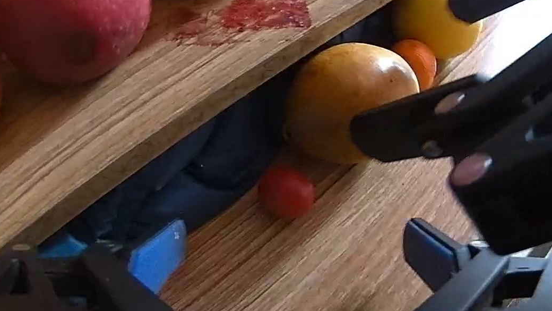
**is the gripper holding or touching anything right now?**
it doesn't look like it's holding anything.

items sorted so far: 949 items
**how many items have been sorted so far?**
949 items

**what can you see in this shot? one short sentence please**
there's some red, orange and yellow produce, wooden boards, dark blue fabric, a red smear and parts of a black gripper.

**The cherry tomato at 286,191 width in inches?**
1.0 in.

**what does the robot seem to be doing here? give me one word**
picking

